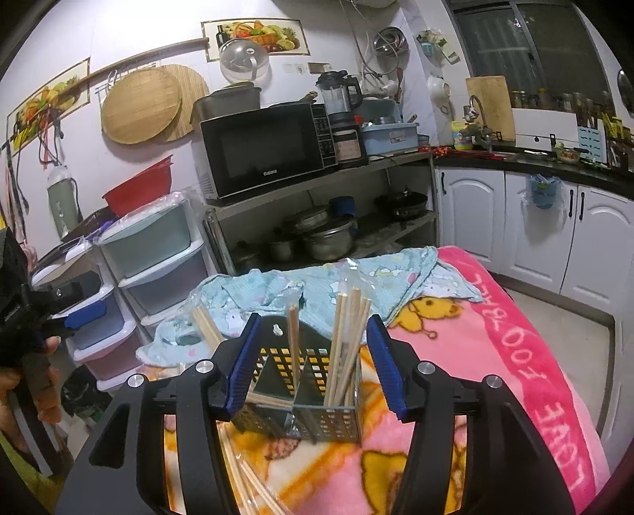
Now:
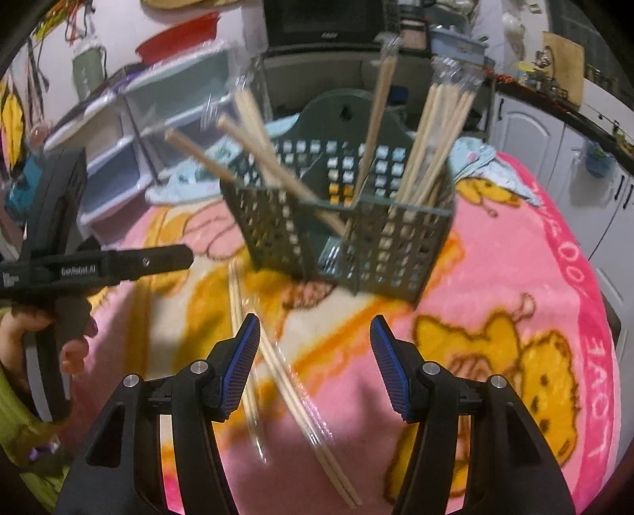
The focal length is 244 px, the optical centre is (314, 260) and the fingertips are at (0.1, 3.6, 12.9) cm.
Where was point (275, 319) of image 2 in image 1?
[262, 468]
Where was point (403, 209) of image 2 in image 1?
[325, 409]
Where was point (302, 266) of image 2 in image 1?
[273, 432]
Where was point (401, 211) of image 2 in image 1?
[324, 410]
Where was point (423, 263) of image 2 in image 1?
[352, 427]
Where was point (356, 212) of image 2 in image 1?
[294, 412]
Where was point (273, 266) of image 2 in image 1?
[253, 430]
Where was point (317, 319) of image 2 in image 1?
[291, 465]
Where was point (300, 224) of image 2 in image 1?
[262, 413]
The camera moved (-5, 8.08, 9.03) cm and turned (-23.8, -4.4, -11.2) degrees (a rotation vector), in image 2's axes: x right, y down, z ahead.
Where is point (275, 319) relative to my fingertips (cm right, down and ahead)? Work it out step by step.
In image 1: (262, 468)
Lens distortion: too large to triangulate
Estimated depth: about 21.6 cm
Right of the camera: about -3.6 cm
Down from the camera: about 5.4 cm
From the fingertips = (right, down, depth) - fingertips = (-3.6, 5.4, 21.6) - (0.1, 3.6, 12.9) = (-3.7, 1.8, 8.7) cm
Between the fingers? no
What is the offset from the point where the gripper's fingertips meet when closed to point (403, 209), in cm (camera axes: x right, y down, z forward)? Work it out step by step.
In image 1: (325, 409)
Lens distortion: too large to triangulate
Estimated depth: about 14.3 cm
Right of the camera: about 5.6 cm
Down from the camera: about -3.2 cm
From the fingertips = (right, down, depth) - fingertips = (5.6, -3.2, 14.3) - (0.1, 3.6, 12.9) = (5.5, -6.8, 1.4) cm
Between the fingers? no
